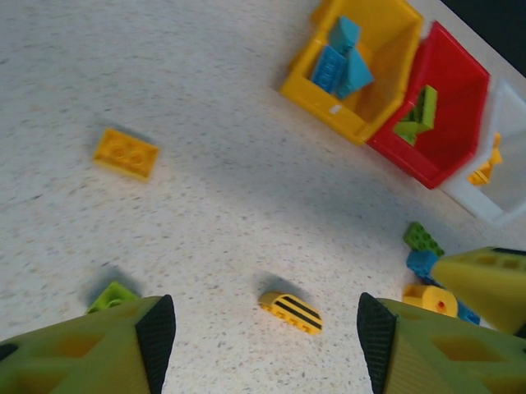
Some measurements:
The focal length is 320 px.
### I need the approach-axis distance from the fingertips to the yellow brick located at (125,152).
7.7 inches

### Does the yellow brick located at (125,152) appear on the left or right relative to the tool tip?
left

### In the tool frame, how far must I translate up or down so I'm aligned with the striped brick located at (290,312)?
6.5 inches down

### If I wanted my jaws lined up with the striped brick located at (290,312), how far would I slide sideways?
0.9 inches to the right

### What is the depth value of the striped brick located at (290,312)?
12.0 inches

